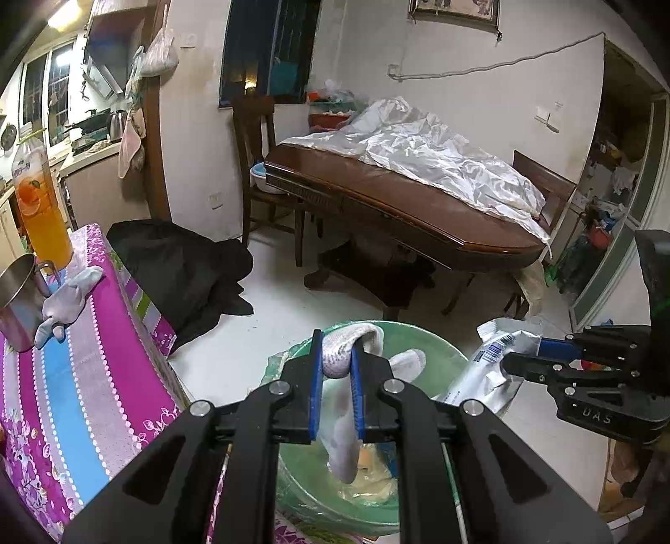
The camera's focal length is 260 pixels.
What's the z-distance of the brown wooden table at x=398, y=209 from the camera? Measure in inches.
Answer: Roughly 21.6 inches.
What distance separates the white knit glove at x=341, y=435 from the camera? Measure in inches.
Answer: It's 4.4 inches away.
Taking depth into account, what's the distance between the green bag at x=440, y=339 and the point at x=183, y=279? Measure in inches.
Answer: 44.8 inches
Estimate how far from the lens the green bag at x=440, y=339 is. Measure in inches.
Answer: 12.1 inches from the camera.
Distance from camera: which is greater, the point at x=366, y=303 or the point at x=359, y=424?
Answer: The point at x=366, y=303 is deeper.
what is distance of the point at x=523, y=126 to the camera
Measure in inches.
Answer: Its depth is about 40.4 inches.
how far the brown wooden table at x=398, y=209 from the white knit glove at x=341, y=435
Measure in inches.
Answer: About 20.1 inches.
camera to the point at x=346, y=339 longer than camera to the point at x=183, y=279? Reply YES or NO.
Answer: NO
